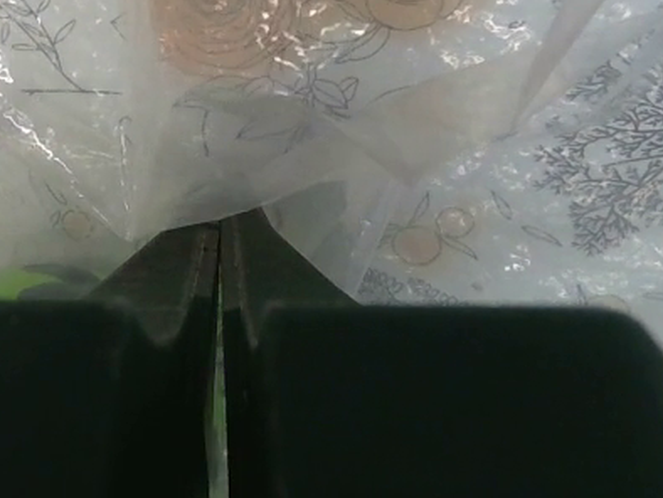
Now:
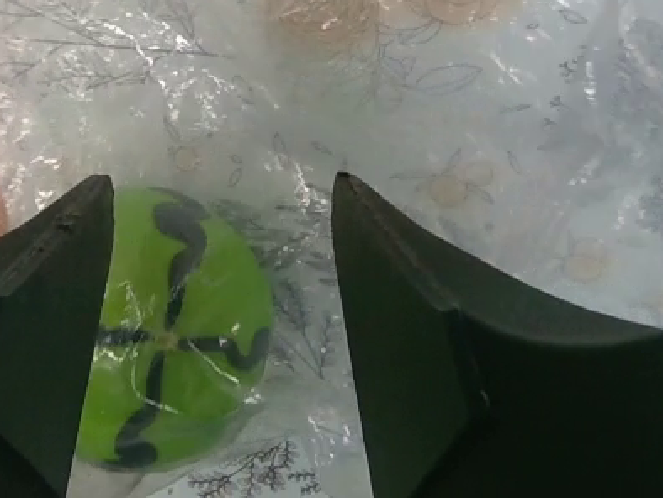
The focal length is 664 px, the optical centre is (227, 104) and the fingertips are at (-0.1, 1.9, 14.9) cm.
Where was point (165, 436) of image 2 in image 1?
out of view
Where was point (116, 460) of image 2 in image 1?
out of view
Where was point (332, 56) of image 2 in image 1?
[246, 84]
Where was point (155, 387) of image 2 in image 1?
out of view
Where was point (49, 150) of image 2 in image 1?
out of view
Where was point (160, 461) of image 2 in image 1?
out of view
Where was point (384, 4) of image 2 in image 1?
[309, 8]
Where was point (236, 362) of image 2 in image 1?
out of view
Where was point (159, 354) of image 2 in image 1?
out of view
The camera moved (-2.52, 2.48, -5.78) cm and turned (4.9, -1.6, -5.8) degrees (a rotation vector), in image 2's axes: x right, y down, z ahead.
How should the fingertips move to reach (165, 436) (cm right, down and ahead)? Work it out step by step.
Same point in image 1: out of view, so can't triangulate
Estimated depth ≈ 16.6 cm
Right of the camera = (x − centre x) × depth ÷ focal length = (165 − 227) × 16.6 ÷ 664 = -1.6 cm
Down from the camera = (y − centre y) × depth ÷ focal length = (436 − 104) × 16.6 ÷ 664 = 8.3 cm
From the fingertips = (right, down, depth) − fingertips = (-1.6, 8.3, 16.6) − (-0.1, 1.9, 14.9) = (-1.5, 6.4, 1.7) cm
If I closed now, would that point be between the fingertips? no
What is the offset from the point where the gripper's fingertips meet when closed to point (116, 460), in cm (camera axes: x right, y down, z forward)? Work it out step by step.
Same point in image 1: out of view, so can't triangulate
Estimated depth ≈ 16.6 cm
Right of the camera = (x − centre x) × depth ÷ focal length = (116 − 227) × 16.6 ÷ 664 = -2.8 cm
Down from the camera = (y − centre y) × depth ÷ focal length = (460 − 104) × 16.6 ÷ 664 = 8.9 cm
From the fingertips = (right, down, depth) − fingertips = (-2.8, 8.9, 16.6) − (-0.1, 1.9, 14.9) = (-2.7, 7.0, 1.7) cm
If I closed now, would that point be between the fingertips? no
